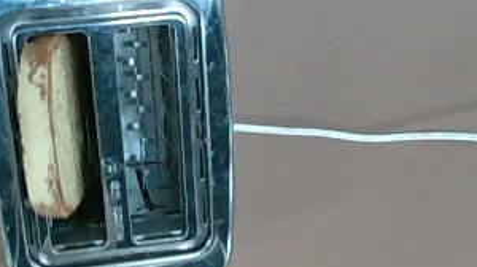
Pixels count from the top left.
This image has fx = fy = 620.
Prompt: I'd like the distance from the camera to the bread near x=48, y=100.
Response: ~34 cm.

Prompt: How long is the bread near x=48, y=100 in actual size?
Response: ~10 cm.

